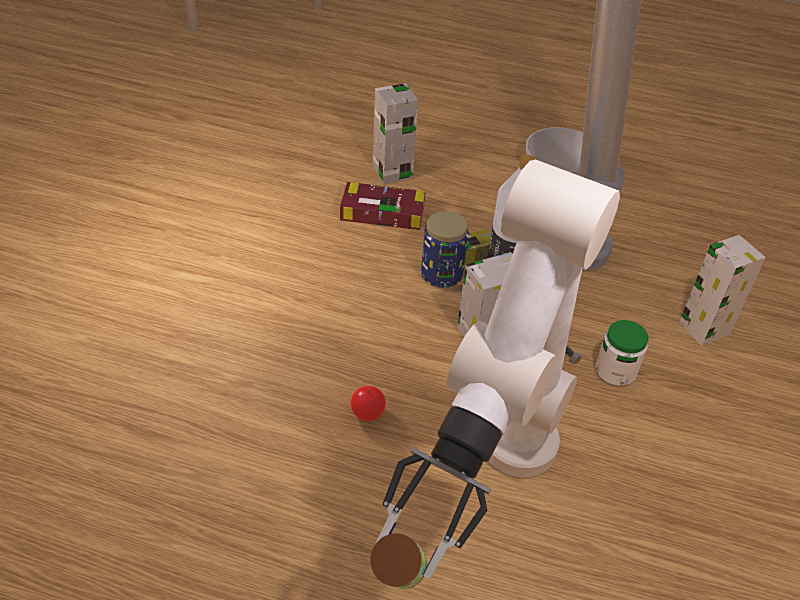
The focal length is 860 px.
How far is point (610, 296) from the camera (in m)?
1.73
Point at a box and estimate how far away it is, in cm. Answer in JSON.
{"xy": [394, 133], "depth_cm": 186.8}
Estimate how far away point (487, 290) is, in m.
1.50
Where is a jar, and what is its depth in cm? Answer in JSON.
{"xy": [444, 249], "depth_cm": 164.8}
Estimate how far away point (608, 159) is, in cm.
162.1
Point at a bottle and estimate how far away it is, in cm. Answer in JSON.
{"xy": [398, 561], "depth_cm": 97.2}
